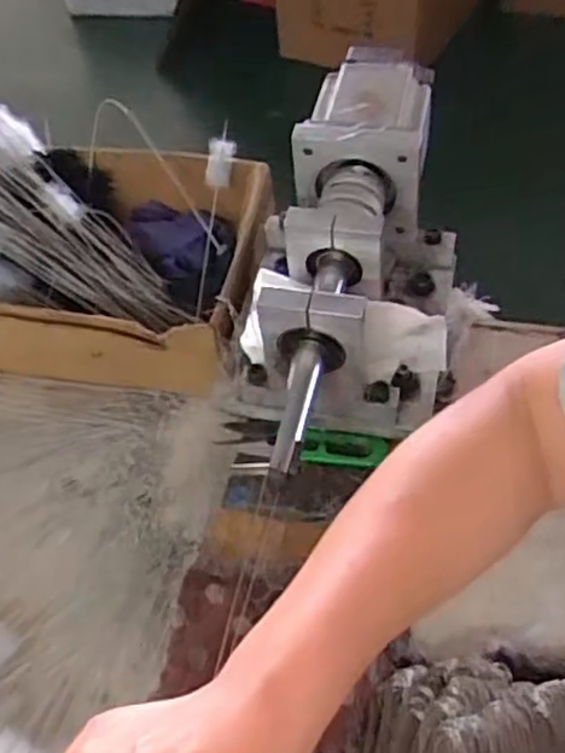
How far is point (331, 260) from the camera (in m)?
0.460
